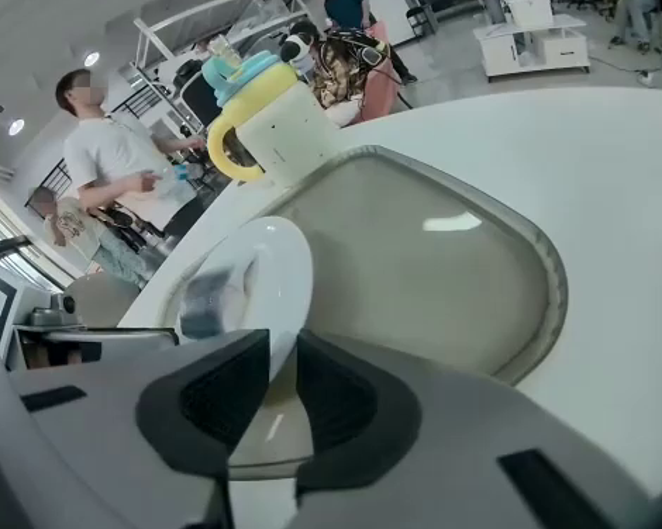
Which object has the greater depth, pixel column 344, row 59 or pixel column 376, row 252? Pixel column 344, row 59.
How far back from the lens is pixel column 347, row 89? Approx. 121.7 cm.
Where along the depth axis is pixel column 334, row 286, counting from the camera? Approx. 15.6 cm.
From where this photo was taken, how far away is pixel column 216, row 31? Approx. 125.6 cm.
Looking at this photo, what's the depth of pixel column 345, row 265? Approx. 16.1 cm.
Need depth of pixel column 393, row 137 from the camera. Approx. 22.9 cm.
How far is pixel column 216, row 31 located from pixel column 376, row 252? Approx. 298.7 cm.
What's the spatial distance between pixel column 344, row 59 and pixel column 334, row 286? Approx. 166.0 cm.
